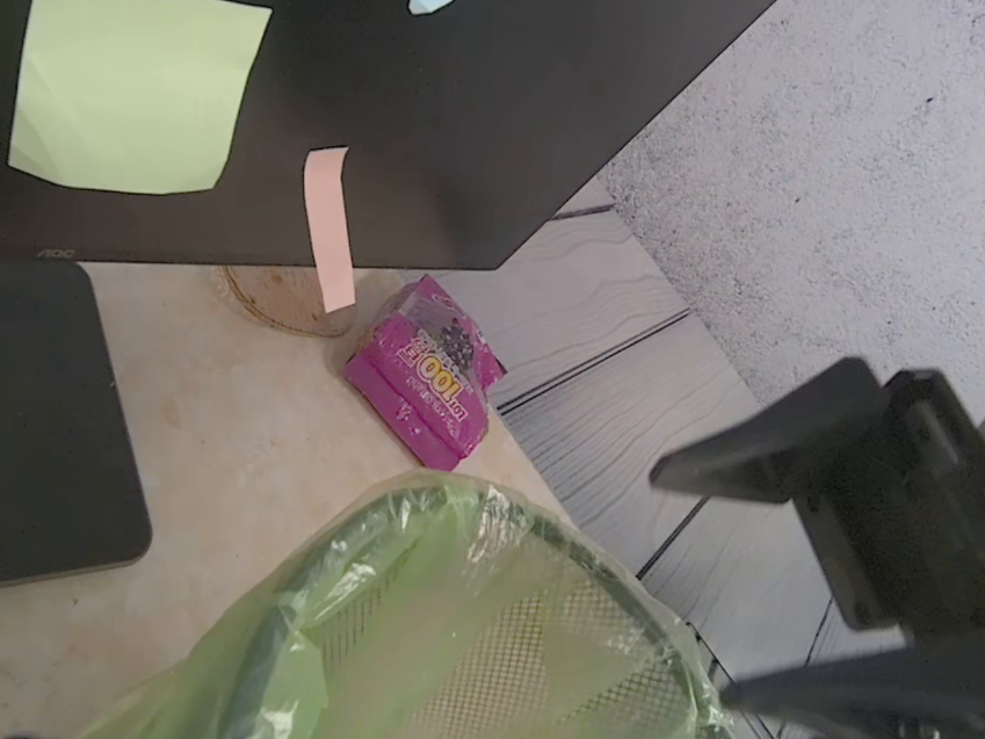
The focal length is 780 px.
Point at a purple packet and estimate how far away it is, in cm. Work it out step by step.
Position in the image: (428, 372)
Endpoints: (377, 314), (486, 437)
Size in the image = √((486 - 377)² + (437 - 314)²) = 164 px
Real size ≈ 14.2 cm
Depth = focal length · real size / size in the image = 780 · 14.2 / 164 = 67.5 cm
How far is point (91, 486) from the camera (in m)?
0.45
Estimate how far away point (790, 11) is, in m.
0.67
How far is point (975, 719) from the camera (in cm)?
20.7
